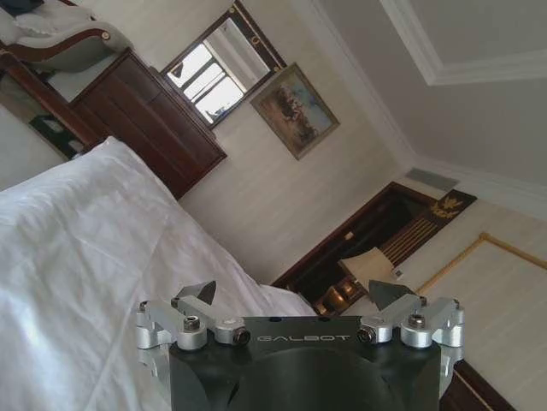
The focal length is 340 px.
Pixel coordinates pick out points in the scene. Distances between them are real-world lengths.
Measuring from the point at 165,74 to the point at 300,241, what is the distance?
2270 millimetres

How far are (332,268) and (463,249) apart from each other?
5.241ft

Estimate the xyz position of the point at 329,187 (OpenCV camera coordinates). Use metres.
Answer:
(0.620, -0.263, 3.861)

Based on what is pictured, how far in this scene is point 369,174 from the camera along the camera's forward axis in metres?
3.92

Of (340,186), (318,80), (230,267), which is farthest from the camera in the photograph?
(340,186)

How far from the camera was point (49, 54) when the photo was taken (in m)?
2.31

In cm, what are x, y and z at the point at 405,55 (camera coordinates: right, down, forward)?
(104.4, -124.0, 268.4)

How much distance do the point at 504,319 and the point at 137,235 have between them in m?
2.14

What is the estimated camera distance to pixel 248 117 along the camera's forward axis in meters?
3.45

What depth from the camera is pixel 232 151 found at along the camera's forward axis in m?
3.52

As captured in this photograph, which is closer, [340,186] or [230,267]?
[230,267]

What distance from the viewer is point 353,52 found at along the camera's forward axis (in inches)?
132.24

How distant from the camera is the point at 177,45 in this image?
311.4cm

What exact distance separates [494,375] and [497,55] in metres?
1.91

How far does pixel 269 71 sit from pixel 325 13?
2.515 ft

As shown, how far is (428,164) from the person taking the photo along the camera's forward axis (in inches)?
144.56

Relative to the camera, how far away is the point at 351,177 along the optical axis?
12.749ft

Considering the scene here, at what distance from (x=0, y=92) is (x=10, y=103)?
0.572 feet

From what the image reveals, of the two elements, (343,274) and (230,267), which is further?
(343,274)

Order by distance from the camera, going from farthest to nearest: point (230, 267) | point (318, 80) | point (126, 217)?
point (318, 80), point (230, 267), point (126, 217)

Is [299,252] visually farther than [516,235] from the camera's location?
Yes

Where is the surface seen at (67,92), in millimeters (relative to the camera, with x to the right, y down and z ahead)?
(-1857, -1049, 2991)

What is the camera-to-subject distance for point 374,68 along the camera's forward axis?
128.12 inches
